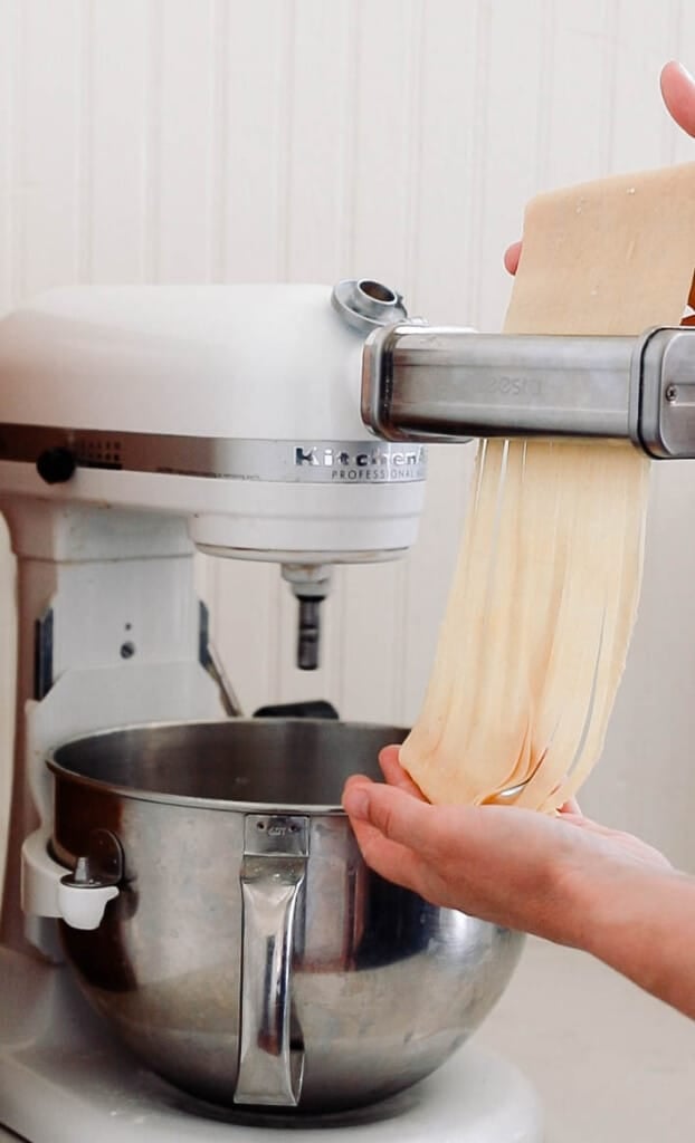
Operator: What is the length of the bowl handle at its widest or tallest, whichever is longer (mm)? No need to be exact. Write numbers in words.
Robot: one hundred twenty-eight millimetres
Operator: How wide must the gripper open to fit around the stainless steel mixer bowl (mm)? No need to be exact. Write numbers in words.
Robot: two hundred twenty-three millimetres
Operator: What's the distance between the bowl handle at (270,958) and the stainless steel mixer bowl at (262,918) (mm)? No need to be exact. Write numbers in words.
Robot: eighteen millimetres
